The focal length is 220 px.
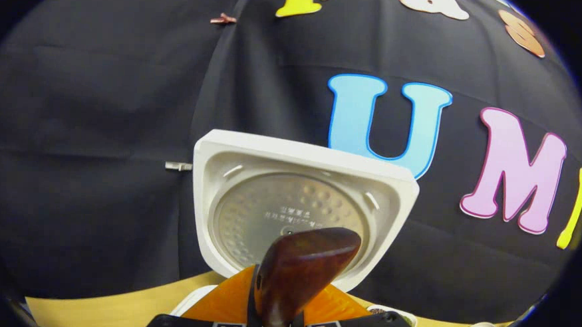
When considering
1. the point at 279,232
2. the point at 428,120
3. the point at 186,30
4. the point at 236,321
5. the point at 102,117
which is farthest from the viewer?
the point at 186,30

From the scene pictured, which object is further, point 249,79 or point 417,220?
point 249,79

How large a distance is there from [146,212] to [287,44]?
891mm

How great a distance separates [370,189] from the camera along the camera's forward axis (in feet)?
0.626

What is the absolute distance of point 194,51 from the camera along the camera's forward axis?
64.2 cm

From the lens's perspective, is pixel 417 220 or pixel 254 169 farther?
pixel 417 220

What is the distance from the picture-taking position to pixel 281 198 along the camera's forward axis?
214 mm

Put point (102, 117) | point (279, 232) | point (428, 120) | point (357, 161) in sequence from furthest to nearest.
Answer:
point (102, 117) > point (428, 120) > point (279, 232) > point (357, 161)

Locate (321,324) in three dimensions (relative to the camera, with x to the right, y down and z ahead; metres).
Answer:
(0.015, 0.076, 0.064)

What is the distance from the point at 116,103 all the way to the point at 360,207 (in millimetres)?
868

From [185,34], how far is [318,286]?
0.927 metres

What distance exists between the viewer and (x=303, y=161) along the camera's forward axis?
0.603 feet

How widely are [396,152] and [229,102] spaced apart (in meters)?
0.527

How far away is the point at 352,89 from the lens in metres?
0.497

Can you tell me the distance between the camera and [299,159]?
0.184m

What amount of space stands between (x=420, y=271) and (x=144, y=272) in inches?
43.68

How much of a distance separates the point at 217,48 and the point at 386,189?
760mm

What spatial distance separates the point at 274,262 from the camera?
6.7cm

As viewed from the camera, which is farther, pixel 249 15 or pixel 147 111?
pixel 147 111

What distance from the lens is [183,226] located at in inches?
29.16

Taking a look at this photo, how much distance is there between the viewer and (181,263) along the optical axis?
769 millimetres

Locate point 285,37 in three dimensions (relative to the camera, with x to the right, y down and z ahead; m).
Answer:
(-0.008, -0.453, 0.563)

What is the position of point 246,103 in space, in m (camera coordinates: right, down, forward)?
(-0.134, -0.210, 0.618)
